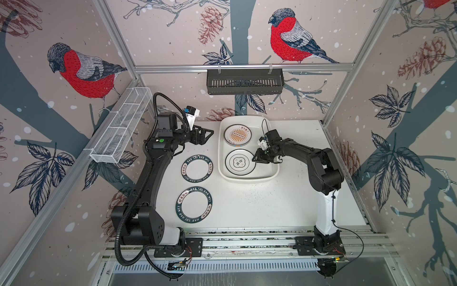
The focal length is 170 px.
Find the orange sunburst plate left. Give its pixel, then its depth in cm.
(235, 135), 113.3 cm
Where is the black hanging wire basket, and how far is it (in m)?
(219, 81), 0.956 m
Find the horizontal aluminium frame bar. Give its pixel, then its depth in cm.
(214, 67), 93.8 cm
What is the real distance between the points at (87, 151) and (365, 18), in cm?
129.8
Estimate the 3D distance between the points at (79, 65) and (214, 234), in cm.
88.7
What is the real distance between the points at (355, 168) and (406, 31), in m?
0.646
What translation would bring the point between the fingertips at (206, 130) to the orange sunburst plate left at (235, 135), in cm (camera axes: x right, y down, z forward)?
13.4, 1.7, 34.9
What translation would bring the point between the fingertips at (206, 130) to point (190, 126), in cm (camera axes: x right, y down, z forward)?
-5.3, -1.0, -8.4
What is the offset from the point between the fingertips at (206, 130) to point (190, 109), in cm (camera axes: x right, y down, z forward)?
-4.6, -7.5, -11.0
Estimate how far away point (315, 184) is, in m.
0.579
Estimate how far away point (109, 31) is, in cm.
78.5
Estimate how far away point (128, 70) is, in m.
0.927
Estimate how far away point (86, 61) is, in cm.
68.0
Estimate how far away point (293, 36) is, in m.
0.856
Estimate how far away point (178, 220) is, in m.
0.823
